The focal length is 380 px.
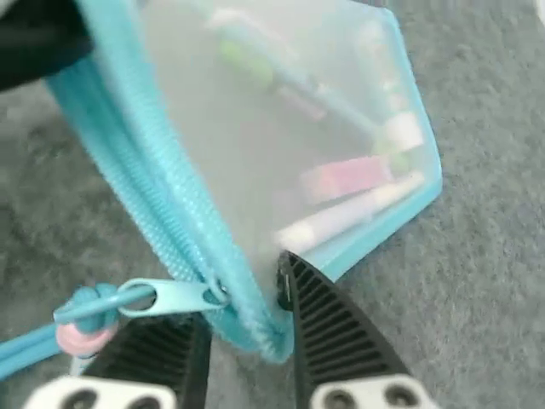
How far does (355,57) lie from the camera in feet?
0.774

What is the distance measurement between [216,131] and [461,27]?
22.6 centimetres

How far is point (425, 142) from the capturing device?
0.246m

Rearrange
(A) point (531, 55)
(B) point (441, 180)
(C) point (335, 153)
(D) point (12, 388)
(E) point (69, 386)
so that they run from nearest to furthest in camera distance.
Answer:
(E) point (69, 386) < (D) point (12, 388) < (C) point (335, 153) < (B) point (441, 180) < (A) point (531, 55)

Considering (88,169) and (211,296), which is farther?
(88,169)

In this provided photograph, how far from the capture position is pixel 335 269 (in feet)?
0.628

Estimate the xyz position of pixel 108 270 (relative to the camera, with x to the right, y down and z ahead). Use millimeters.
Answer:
(-81, 31, 181)

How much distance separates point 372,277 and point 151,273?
4.90 inches

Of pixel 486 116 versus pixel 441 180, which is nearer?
pixel 441 180

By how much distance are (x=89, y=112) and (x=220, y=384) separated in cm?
14.2

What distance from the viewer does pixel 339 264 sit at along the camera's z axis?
193mm

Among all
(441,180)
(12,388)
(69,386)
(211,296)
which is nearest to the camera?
(69,386)

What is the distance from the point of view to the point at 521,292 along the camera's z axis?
266mm

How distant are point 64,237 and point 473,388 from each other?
248 millimetres

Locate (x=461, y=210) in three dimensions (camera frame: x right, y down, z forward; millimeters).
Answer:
(122, 4, 261)

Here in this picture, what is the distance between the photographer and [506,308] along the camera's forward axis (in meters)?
0.259

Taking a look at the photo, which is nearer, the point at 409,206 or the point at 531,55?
the point at 409,206

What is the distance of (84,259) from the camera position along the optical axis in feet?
0.584

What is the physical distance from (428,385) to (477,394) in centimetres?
3.8

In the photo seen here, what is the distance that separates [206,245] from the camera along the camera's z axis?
0.105m

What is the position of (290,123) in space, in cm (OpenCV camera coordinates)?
(0.5, -4.3, 20.3)

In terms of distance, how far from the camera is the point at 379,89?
24.0cm

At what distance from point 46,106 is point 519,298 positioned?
307 millimetres
